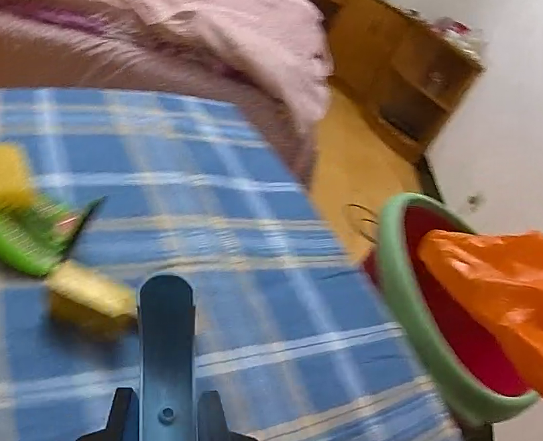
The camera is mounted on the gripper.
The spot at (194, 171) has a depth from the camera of 32.7 cm.
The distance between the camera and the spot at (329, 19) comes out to 282.9 cm.
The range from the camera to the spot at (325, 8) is 279.6 cm.
